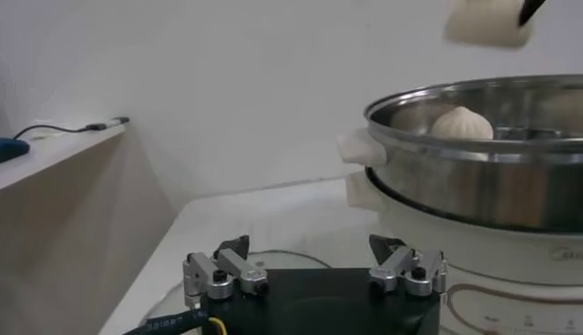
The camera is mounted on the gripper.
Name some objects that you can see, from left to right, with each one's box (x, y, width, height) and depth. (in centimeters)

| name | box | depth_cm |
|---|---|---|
| blue object | [0, 138, 30, 25] | 45.4 |
| white electric cooker | [346, 172, 237, 163] | 25.4 |
| stainless steel steamer pot | [364, 75, 219, 157] | 21.0 |

